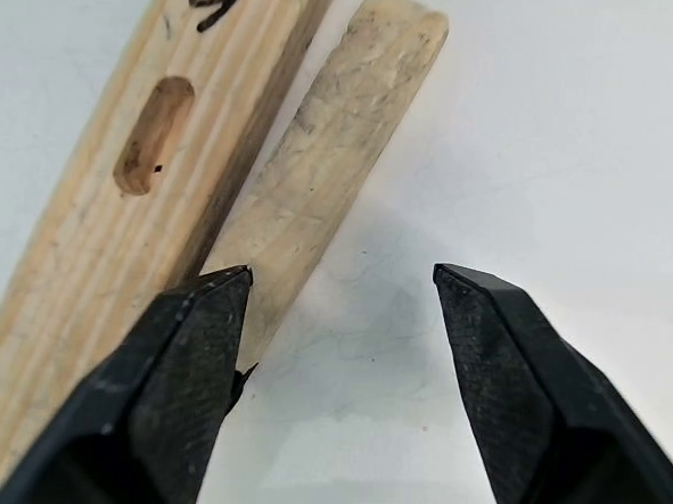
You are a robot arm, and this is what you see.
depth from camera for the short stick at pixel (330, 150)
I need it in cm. 10.3 cm
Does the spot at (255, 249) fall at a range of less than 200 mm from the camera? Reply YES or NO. YES
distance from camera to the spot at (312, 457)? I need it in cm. 10.7 cm
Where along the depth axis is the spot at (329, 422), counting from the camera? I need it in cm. 10.8 cm
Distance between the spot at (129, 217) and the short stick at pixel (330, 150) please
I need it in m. 0.060 m
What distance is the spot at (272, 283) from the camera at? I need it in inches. 4.1 in
